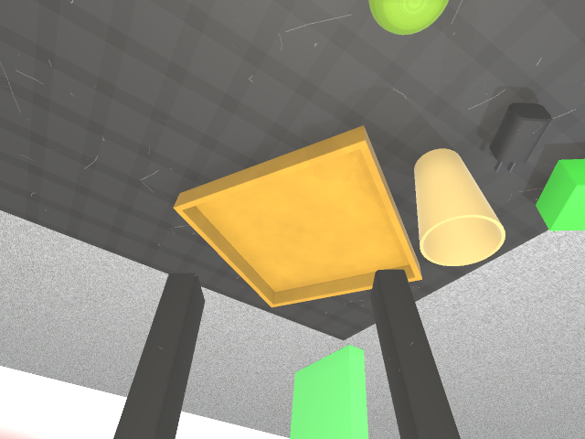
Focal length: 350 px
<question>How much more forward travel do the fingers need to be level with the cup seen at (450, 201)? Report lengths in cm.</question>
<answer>Roughly 15.1 centimetres</answer>
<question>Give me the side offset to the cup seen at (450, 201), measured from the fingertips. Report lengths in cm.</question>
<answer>Right by 14.2 centimetres</answer>
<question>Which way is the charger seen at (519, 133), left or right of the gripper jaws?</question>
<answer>Right</answer>
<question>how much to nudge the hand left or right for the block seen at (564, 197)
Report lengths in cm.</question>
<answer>Right by 28.2 centimetres</answer>
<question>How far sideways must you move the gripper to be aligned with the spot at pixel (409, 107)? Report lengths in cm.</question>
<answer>Right by 11.9 centimetres</answer>
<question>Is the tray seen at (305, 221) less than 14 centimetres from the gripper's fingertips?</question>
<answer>No</answer>
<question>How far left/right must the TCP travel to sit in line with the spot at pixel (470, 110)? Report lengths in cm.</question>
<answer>Right by 17.5 centimetres</answer>
